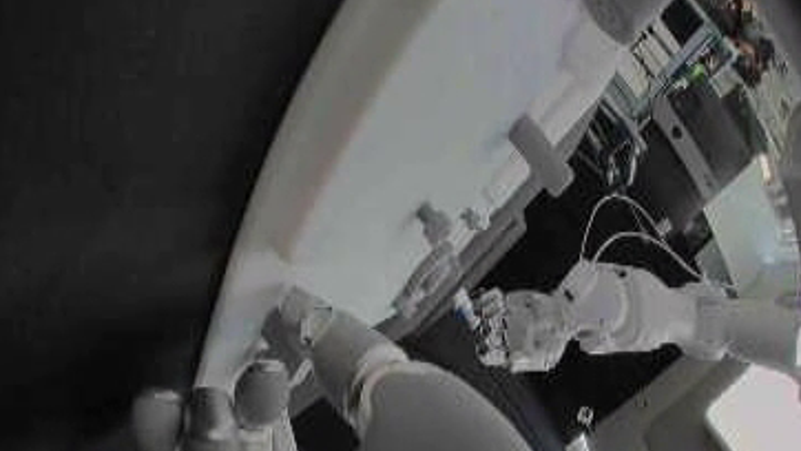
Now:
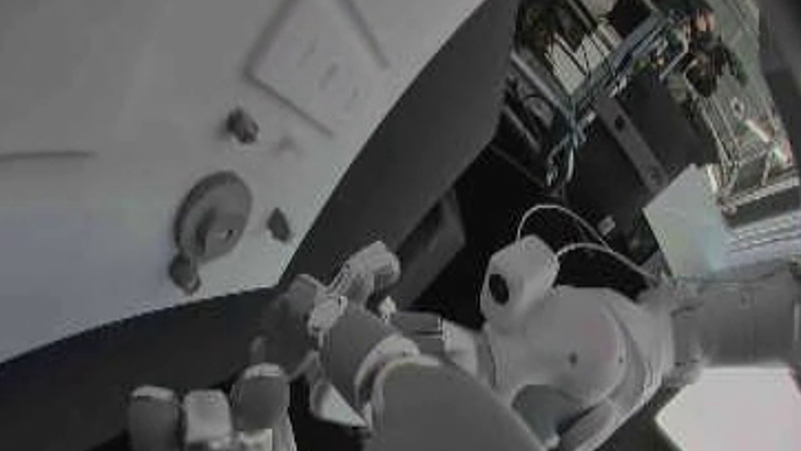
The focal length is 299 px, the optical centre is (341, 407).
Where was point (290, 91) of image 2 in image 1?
[495, 191]
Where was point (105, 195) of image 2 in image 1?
[402, 257]
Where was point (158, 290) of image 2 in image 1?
[381, 309]
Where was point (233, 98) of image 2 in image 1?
[471, 198]
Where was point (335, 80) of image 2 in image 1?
[512, 176]
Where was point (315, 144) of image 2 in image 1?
[483, 208]
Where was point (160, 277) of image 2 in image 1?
[388, 301]
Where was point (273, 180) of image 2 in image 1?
[458, 234]
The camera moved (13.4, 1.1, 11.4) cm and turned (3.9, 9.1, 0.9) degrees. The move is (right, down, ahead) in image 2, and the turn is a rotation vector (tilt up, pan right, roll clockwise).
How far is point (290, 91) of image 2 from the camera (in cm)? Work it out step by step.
Same point in image 1: (495, 191)
Lens distortion: too large to triangulate
Depth by eye ≈ 14.6 cm
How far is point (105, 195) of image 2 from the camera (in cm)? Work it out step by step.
Same point in image 1: (402, 257)
Lens distortion: too large to triangulate
Depth by eye ≈ 11.2 cm
